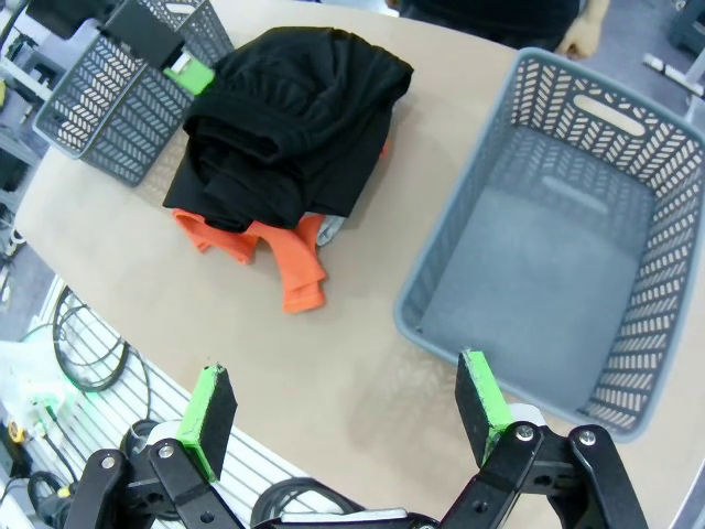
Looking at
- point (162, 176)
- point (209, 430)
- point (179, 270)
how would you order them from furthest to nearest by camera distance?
point (162, 176)
point (179, 270)
point (209, 430)

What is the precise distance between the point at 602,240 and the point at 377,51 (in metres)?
0.32

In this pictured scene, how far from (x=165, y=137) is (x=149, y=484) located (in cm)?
57.3

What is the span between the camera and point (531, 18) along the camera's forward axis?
1.753 ft

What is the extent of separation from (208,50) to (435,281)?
1.538 ft

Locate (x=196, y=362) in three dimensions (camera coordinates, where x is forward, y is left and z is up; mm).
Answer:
(453, 188, -103)

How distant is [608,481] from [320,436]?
369mm

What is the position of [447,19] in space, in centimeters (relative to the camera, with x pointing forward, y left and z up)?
(61.2, -17.2, 46.7)

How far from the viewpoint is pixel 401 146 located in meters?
0.46

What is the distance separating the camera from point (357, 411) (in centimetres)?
40.3

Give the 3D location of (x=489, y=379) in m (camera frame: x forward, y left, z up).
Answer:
(0.111, -0.040, -0.030)

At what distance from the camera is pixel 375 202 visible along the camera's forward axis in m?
0.45

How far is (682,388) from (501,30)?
2.053ft

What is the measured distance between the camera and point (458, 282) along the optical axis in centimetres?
40.7

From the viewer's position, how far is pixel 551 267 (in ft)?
1.28

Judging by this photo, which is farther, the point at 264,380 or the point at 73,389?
the point at 73,389

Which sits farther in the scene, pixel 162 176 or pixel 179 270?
pixel 162 176

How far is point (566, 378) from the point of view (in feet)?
1.19

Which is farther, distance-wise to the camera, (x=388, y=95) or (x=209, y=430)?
(x=388, y=95)

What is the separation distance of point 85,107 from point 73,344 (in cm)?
46.4

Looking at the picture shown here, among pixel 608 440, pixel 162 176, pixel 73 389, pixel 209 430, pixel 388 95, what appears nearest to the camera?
pixel 608 440

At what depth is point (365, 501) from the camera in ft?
1.24

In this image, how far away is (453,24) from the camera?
618 millimetres
